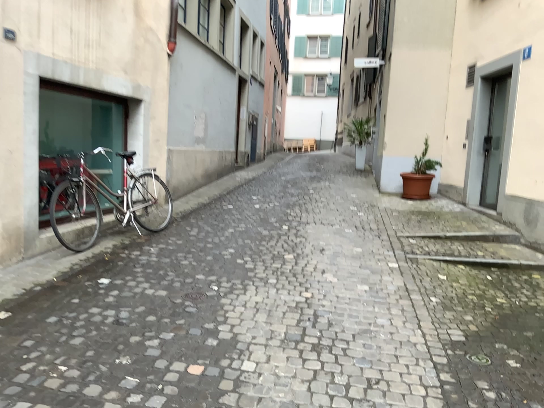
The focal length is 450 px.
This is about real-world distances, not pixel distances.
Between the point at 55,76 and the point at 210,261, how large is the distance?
223 centimetres

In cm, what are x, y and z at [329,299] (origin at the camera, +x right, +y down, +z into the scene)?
(48, 74, 351)

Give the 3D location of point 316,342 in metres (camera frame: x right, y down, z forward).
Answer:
(0.31, 0.86, 2.83)

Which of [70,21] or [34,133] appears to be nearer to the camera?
[34,133]

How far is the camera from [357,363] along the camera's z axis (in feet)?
8.55

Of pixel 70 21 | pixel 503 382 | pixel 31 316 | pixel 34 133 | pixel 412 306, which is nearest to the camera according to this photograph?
pixel 503 382

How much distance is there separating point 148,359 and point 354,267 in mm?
2323

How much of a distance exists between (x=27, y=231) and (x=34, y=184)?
0.41 meters

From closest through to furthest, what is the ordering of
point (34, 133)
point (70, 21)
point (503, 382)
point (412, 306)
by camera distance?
point (503, 382) → point (412, 306) → point (34, 133) → point (70, 21)

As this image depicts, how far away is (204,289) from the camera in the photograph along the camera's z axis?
11.8 ft

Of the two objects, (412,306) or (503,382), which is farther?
(412,306)

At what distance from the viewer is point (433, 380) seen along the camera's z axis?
2477mm

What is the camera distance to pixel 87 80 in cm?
456

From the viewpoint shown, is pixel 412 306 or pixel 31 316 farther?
pixel 412 306

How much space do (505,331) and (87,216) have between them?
377cm

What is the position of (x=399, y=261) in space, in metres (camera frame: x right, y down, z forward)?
(1.33, 0.58, 4.58)

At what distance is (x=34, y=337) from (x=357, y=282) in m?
2.48

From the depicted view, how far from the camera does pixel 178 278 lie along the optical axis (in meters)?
3.80

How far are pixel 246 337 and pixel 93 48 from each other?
347 centimetres

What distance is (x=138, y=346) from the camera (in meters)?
2.67

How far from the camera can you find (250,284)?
374 cm

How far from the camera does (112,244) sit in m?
4.64

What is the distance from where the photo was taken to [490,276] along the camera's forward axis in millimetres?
4375
